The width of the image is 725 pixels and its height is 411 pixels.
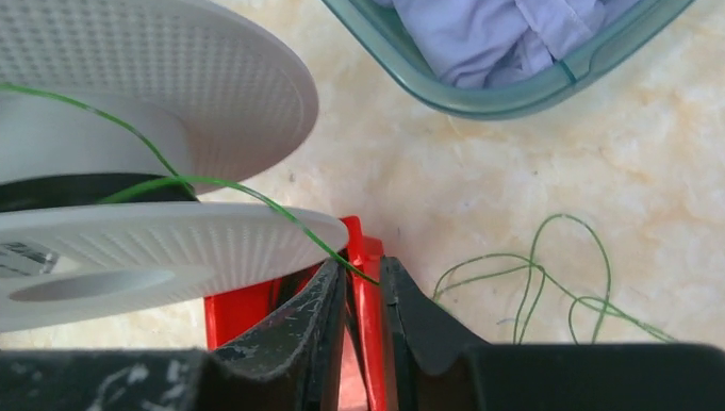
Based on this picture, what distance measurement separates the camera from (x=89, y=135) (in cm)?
15.8

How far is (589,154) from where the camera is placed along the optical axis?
1.054 feet

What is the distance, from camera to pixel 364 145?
380mm

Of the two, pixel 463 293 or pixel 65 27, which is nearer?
pixel 65 27

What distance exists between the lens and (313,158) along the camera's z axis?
39.4 centimetres

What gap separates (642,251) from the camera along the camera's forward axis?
11.91 inches

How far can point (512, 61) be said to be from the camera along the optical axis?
32.2 centimetres

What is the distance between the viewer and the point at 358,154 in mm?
381

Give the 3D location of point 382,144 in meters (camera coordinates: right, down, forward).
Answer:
(0.017, -0.050, 0.375)

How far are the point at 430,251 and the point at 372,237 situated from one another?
4.6 cm

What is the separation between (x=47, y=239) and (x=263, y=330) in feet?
0.20

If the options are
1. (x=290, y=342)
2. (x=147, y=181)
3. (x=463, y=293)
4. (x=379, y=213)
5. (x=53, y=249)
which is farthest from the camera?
(x=379, y=213)

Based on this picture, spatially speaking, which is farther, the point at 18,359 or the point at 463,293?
the point at 463,293

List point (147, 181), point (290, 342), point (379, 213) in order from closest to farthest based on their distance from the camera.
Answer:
point (290, 342)
point (147, 181)
point (379, 213)

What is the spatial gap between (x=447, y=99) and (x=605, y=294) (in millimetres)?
171

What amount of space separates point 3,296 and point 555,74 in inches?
10.62

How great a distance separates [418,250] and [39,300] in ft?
0.80

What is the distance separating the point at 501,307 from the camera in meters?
0.33

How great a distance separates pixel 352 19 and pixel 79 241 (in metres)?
0.24

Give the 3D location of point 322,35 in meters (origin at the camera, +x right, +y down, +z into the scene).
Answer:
(-0.036, -0.151, 0.408)

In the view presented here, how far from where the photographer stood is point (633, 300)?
0.30 meters

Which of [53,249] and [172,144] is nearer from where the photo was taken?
[53,249]

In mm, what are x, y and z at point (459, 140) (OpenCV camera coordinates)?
(75, -51, 354)
